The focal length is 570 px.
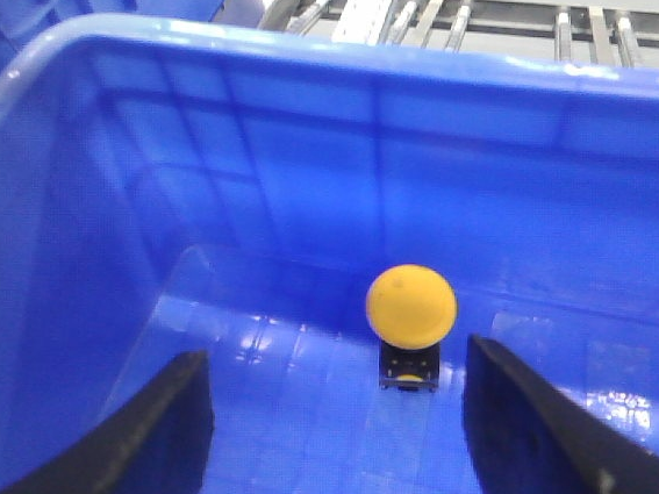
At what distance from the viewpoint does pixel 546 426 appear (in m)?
0.082

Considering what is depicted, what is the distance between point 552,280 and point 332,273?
12.3 centimetres

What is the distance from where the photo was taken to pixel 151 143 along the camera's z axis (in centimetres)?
28.7

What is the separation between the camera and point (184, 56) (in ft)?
0.757

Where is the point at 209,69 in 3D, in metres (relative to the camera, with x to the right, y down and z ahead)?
(-0.049, -0.073, 0.232)

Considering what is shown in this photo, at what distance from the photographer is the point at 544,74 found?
0.197 metres

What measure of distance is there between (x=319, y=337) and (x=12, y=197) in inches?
6.71

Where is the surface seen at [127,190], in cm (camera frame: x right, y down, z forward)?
(-10.5, -3.0, 29.6)

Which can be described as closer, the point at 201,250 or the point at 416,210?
the point at 416,210

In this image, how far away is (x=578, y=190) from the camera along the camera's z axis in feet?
0.766

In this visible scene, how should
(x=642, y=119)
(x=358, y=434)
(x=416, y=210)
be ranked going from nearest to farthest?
(x=642, y=119) < (x=416, y=210) < (x=358, y=434)

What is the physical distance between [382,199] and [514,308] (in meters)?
0.106

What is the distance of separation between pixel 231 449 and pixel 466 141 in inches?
7.58

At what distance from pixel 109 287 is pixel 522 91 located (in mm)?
221

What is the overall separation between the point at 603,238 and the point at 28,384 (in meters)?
0.261

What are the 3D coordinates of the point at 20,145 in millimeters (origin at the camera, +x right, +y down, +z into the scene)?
(-121, -40, 225)

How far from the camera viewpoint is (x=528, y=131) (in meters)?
0.214

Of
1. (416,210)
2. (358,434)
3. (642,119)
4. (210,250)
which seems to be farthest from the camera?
(210,250)

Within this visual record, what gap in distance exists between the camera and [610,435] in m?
0.080

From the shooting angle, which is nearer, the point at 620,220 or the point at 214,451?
the point at 620,220

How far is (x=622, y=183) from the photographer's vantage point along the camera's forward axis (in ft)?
0.737

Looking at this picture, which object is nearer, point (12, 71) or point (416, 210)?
point (12, 71)

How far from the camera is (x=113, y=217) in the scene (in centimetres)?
29.1
